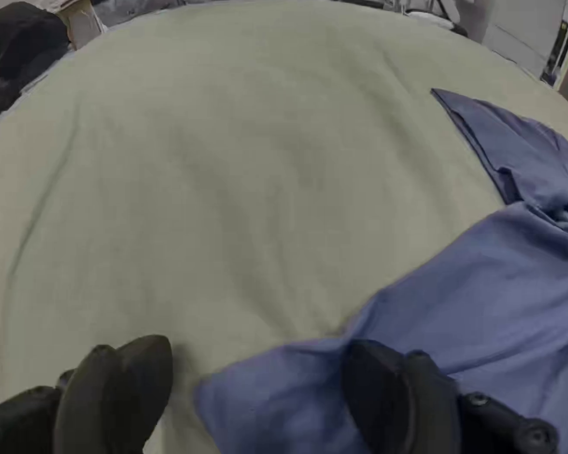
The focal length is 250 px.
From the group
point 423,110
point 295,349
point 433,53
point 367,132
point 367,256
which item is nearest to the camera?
point 295,349

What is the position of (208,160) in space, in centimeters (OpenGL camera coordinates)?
(-4.7, 4.2, -14.9)

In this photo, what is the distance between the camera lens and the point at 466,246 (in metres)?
0.122

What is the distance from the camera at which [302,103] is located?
0.187 metres

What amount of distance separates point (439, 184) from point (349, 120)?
0.266 feet

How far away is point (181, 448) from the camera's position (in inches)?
2.78

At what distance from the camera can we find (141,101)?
0.199 m

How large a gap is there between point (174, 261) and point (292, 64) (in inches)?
9.37

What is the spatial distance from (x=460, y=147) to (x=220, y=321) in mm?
221

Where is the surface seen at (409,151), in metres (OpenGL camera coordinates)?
(0.092, 0.054, -0.161)

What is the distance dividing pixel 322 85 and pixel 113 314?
240mm

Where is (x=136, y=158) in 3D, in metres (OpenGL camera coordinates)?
(-0.104, 0.050, -0.152)

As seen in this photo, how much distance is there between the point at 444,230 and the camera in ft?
0.419

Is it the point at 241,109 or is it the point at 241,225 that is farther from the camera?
the point at 241,109

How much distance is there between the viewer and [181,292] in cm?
10.5

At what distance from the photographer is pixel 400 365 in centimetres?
7.2

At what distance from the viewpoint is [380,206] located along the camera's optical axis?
0.134 metres

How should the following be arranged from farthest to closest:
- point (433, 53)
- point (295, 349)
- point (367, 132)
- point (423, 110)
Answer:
point (433, 53)
point (423, 110)
point (367, 132)
point (295, 349)

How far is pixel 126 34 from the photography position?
43.9 cm

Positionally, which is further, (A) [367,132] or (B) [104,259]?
(A) [367,132]

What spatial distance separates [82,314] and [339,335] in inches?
5.02

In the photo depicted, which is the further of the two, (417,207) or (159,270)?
(417,207)

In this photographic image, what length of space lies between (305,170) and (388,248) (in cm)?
6.6
